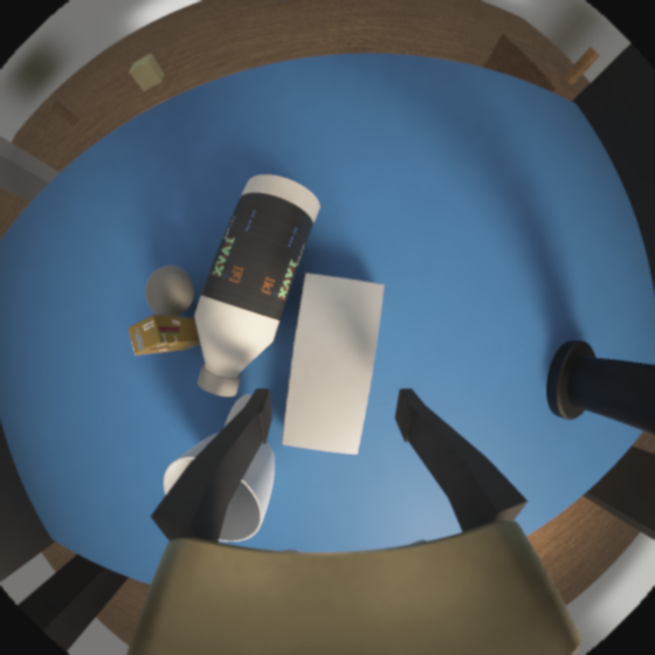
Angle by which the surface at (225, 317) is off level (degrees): 6 deg
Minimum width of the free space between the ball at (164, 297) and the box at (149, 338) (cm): 0.8 cm
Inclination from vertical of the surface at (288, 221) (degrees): 51 deg
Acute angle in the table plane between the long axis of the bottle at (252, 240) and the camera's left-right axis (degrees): 72 deg
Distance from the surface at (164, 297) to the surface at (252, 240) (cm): 8.4 cm
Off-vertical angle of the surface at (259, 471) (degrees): 2 deg
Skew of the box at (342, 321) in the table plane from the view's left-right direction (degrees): 82 deg
